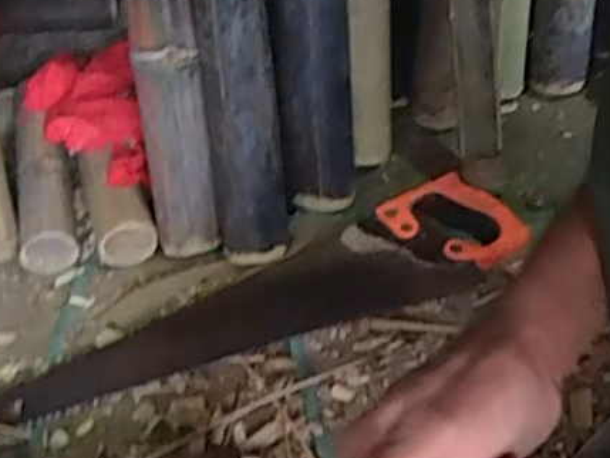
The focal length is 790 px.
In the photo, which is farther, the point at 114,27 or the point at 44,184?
the point at 114,27

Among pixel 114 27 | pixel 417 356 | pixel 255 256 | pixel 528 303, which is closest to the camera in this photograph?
pixel 528 303

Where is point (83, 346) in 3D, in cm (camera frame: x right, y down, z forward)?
(-20.0, 10.6, 72.4)

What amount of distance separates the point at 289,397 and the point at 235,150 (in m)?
0.23

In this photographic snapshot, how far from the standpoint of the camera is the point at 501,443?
0.33 metres

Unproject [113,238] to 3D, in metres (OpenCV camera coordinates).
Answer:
(-0.182, 0.009, 0.759)

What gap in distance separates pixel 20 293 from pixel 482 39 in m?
0.51

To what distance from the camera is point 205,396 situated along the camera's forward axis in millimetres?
680

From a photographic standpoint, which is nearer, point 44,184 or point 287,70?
point 287,70

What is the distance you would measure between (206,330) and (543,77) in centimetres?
48.2

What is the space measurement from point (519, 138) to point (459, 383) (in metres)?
0.62

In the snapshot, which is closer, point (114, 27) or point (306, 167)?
point (306, 167)

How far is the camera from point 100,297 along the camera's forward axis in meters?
0.76

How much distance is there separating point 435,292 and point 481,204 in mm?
110

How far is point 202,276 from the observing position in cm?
76.0

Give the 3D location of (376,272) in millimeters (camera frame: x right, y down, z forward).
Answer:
(66, 40, 737)

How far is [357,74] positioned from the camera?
78.9 cm

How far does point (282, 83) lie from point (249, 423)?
304 millimetres

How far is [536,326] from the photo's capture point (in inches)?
13.60

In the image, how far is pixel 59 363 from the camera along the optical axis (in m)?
0.71

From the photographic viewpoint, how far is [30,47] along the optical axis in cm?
106.0

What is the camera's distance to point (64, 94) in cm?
88.7

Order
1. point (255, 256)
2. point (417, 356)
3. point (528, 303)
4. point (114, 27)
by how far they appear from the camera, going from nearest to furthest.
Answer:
point (528, 303)
point (417, 356)
point (255, 256)
point (114, 27)
